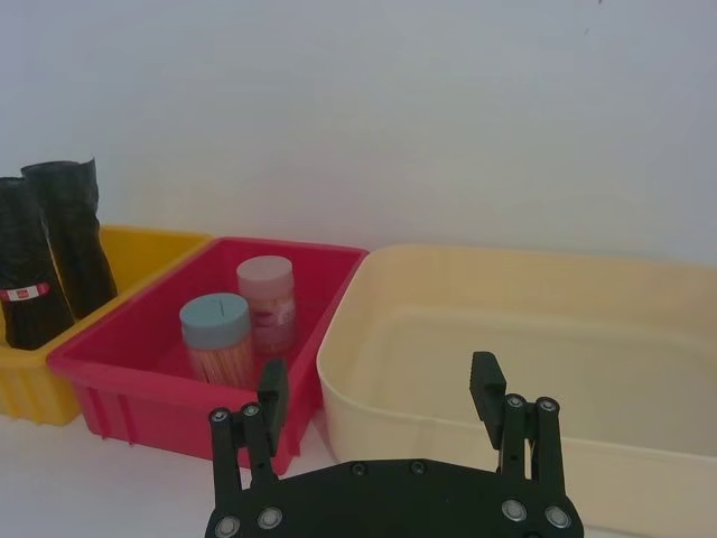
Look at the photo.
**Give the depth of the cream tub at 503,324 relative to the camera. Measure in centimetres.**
47.3 centimeters

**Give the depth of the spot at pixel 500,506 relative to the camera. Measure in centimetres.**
10.2 centimeters

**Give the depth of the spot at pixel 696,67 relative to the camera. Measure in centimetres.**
41.2 centimeters

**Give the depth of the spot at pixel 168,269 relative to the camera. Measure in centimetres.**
42.5 centimeters

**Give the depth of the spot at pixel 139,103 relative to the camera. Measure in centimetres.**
53.2 centimeters

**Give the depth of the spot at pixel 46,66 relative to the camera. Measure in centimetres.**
53.7 centimeters

